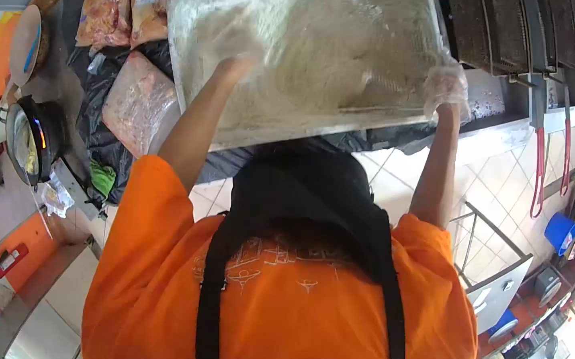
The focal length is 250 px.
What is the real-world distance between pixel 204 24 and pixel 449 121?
22.00 inches

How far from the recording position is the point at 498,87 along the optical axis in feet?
1.779

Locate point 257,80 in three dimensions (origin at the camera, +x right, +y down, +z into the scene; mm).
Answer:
(-71, -228, 538)

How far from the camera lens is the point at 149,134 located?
0.570 meters

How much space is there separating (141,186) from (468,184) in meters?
1.915

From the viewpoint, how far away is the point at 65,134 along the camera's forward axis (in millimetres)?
592

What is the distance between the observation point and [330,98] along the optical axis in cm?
50.7

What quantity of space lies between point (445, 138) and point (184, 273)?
42.8 centimetres

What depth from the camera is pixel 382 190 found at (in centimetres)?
149.7

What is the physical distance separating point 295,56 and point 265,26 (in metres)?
0.101

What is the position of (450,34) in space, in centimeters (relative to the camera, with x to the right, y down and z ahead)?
(40.3, -34.9, 42.9)

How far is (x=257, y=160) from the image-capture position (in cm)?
60.1

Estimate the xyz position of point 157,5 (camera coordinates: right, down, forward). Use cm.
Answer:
(-30.5, -39.5, 40.7)

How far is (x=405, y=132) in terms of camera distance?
1.889 ft

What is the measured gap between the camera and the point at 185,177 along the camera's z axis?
1.102 ft

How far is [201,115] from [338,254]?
274 millimetres

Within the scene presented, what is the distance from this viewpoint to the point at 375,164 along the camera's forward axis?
1.463 m
